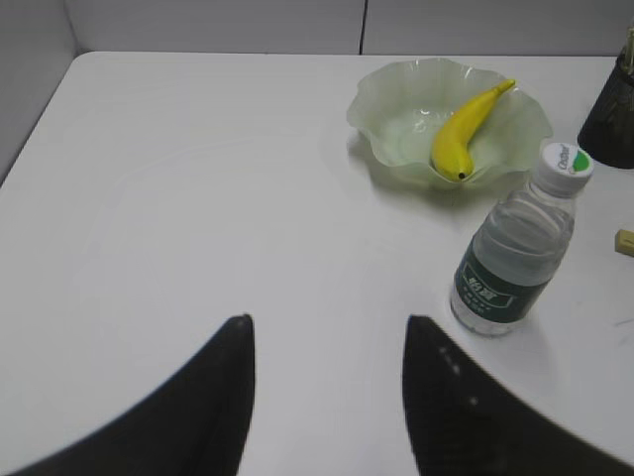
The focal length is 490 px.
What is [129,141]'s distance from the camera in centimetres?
54.8

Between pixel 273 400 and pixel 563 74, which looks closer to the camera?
pixel 273 400

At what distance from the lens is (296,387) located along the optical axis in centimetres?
36.2

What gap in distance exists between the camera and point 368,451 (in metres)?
0.333

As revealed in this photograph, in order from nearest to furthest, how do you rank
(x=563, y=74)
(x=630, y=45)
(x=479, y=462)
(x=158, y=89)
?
(x=479, y=462) → (x=630, y=45) → (x=158, y=89) → (x=563, y=74)

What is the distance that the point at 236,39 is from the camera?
681 millimetres

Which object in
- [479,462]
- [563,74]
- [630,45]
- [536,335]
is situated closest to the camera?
[479,462]

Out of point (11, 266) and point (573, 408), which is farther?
point (11, 266)

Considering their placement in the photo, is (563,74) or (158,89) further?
(563,74)

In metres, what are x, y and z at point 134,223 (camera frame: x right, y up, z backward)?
(-0.174, -0.004, -0.464)

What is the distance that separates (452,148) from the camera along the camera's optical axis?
47.2 centimetres

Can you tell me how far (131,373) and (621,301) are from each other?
1.348 feet

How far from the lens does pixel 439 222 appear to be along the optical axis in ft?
1.587

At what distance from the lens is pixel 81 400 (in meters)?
0.348

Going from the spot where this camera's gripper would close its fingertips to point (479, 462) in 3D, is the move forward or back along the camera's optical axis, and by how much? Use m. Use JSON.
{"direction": "back", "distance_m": 0.051}

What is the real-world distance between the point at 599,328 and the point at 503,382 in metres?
0.105

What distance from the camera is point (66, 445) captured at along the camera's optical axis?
327mm

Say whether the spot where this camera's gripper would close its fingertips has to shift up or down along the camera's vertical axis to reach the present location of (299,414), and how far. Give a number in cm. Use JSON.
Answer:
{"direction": "down", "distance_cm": 10.3}

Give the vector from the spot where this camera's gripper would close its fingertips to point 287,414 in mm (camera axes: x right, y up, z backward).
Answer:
(-24, -102, -228)

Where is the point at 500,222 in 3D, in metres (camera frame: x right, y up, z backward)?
(0.123, -0.002, -0.329)

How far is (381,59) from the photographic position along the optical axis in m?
0.698

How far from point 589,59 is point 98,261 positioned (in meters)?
0.718

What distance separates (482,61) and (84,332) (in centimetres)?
61.8

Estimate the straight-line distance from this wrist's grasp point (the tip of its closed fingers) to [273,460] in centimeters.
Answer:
24.3

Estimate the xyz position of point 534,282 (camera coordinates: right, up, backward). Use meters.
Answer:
(0.151, -0.043, -0.340)

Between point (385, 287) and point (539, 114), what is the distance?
0.884 feet

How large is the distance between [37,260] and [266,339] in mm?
218
